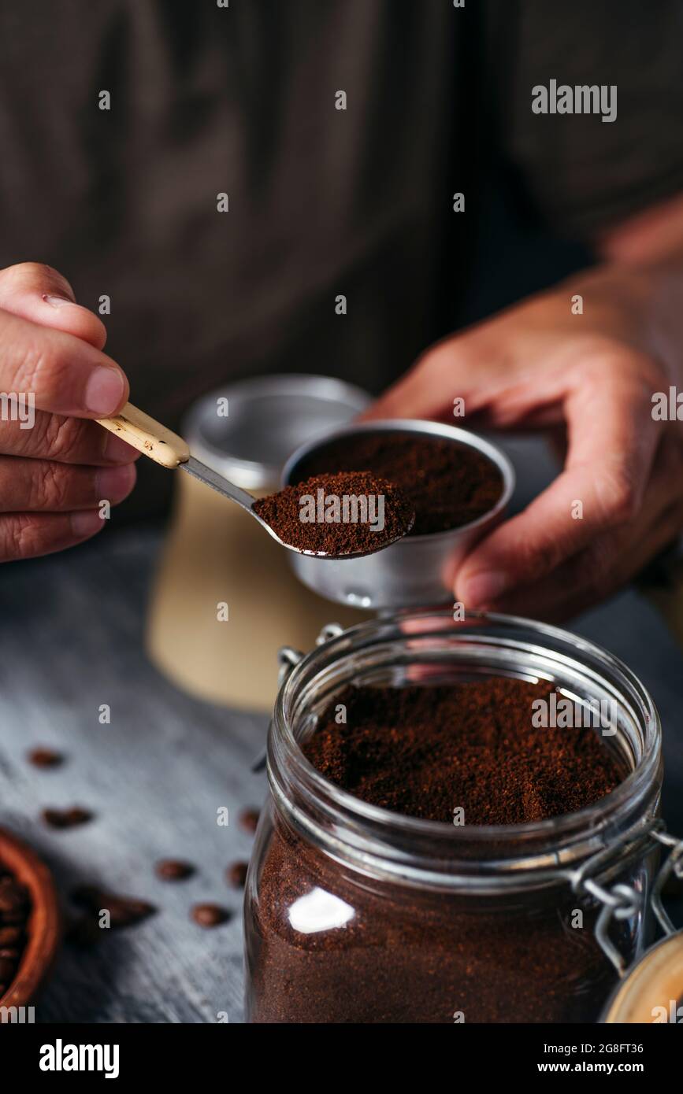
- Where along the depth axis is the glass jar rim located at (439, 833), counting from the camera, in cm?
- ~37.5 cm
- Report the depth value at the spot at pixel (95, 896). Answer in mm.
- ~504 mm
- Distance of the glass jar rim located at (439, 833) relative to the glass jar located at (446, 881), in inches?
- ~0.6 in
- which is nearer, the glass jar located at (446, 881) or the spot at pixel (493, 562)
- the glass jar located at (446, 881)
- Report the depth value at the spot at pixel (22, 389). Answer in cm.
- ~42.9 cm
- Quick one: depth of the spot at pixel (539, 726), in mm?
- ~439 mm
